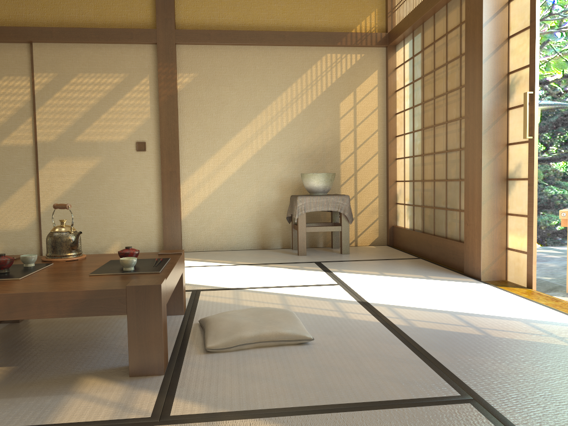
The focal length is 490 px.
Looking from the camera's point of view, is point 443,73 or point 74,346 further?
point 443,73

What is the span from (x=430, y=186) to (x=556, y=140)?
17.8 feet

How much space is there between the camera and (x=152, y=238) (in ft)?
17.5

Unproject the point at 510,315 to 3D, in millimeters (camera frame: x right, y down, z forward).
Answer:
(1197, 545, 2605)

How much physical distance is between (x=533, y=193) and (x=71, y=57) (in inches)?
180

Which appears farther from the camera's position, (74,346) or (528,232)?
(528,232)

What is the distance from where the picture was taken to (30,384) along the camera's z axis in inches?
71.2

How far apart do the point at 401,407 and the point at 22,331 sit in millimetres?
1923

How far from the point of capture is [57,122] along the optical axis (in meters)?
5.17

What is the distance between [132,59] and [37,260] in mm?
3240

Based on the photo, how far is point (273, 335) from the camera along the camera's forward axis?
2.18m

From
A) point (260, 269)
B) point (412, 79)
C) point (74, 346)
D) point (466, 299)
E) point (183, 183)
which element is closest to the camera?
point (74, 346)

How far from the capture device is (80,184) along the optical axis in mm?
5231

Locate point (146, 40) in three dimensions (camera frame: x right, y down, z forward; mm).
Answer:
(-1443, -1803, 5151)

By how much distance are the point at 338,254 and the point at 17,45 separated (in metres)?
3.95

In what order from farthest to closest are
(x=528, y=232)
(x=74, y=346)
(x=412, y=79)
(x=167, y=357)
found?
(x=412, y=79) → (x=528, y=232) → (x=74, y=346) → (x=167, y=357)

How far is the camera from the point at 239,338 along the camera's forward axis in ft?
7.02

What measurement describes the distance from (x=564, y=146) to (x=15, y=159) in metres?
8.48

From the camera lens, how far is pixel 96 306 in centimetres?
183

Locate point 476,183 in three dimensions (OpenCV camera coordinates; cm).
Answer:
(140, -21, 358)

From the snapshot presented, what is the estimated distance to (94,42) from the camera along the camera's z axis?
202 inches

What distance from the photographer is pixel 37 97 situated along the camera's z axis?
5.13 meters

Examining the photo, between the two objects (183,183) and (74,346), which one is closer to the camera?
(74,346)
